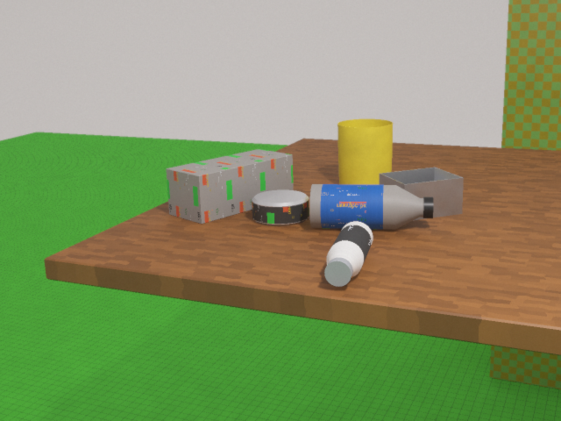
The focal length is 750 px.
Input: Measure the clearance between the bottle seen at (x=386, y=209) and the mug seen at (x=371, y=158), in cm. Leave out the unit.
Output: 16.5
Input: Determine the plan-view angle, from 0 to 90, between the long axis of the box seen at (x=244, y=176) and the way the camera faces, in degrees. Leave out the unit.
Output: 46
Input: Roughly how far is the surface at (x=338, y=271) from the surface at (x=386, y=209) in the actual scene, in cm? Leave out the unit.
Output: 21.8
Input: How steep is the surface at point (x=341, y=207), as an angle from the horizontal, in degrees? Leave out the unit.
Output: 77
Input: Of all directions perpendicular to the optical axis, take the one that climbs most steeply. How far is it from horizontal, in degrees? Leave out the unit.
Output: 74
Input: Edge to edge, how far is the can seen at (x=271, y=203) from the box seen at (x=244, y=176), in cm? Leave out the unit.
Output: 2.8
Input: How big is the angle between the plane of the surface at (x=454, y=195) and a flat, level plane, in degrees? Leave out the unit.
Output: 90
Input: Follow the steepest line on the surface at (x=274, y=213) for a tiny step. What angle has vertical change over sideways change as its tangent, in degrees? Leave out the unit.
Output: 90
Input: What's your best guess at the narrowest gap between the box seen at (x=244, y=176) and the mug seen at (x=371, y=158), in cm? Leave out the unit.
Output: 9.3
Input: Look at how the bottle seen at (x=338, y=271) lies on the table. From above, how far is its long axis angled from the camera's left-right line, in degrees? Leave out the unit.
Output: 76
